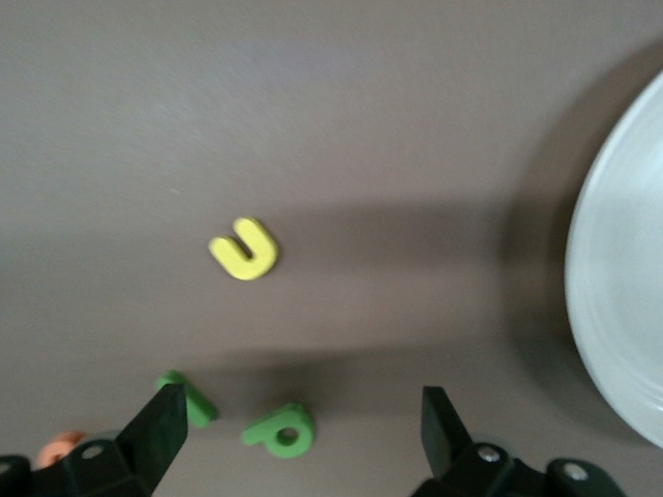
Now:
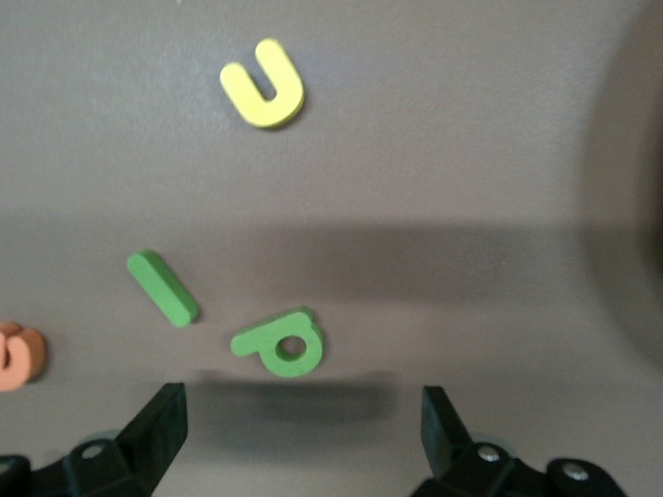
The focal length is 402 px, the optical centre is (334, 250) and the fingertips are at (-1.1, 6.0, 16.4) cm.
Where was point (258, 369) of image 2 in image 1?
[264, 451]
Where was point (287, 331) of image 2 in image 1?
[283, 424]
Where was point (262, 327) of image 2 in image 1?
[264, 422]
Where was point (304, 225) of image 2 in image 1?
[288, 345]
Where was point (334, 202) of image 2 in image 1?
[309, 327]
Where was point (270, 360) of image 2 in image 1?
[273, 447]
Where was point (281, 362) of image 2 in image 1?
[281, 448]
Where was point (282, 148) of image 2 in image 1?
[264, 291]
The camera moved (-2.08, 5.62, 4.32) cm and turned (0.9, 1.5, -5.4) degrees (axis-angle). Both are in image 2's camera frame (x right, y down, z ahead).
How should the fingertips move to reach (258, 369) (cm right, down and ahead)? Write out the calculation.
In image 1: (264, 451)
Lens distortion: small
With the camera's turn undone = (264, 451) rotated by (-0.9, -1.5, 5.4) degrees = (233, 452)
Disparity in y = 452 − 369 = 83 px
Pixels from centre = 452 − 250 = 202 px
Depth = (focal length × move down − pixels from centre × move ahead) ÷ disparity = (402 × 5.62 − 202 × 4.32) ÷ 83 = (2259.24 − 872.64) ÷ 83 = 1386.6 ÷ 83 = 16.7 cm
Right of the camera = (x − centre x) × depth ÷ focal length = (258 − 334) × 16.7 ÷ 402 = -3.2 cm
Down from the camera = (y − centre y) × depth ÷ focal length = (369 − 250) × 16.7 ÷ 402 = 4.9 cm
Offset = (right, down, depth) − fingertips = (-3.2, 4.9, 16.7) − (-1.1, 6.0, 16.4) = (-2.1, -1.1, 0.3) cm
Would closing now pinch that exact spot? maybe
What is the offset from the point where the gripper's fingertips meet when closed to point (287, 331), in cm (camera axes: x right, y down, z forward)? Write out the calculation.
In image 1: (283, 424)
Lens distortion: small
With the camera's turn undone = (283, 424) rotated by (-0.9, -1.5, 5.4) degrees = (255, 426)
Disparity in y = 426 − 331 = 95 px
Pixels from centre = 426 − 250 = 176 px
Depth = (focal length × move down − pixels from centre × move ahead) ÷ disparity = (402 × 5.62 − 176 × 4.32) ÷ 95 = (2259.24 − 760.32) ÷ 95 = 1498.92 ÷ 95 = 15.8 cm
Right of the camera = (x − centre x) × depth ÷ focal length = (287 − 334) × 15.8 ÷ 402 = -1.8 cm
Down from the camera = (y − centre y) × depth ÷ focal length = (331 − 250) × 15.8 ÷ 402 = 3.2 cm
Offset = (right, down, depth) − fingertips = (-1.8, 3.2, 15.8) − (-1.1, 6.0, 16.4) = (-0.7, -2.8, -0.6) cm
Would closing now pinch that exact spot? no
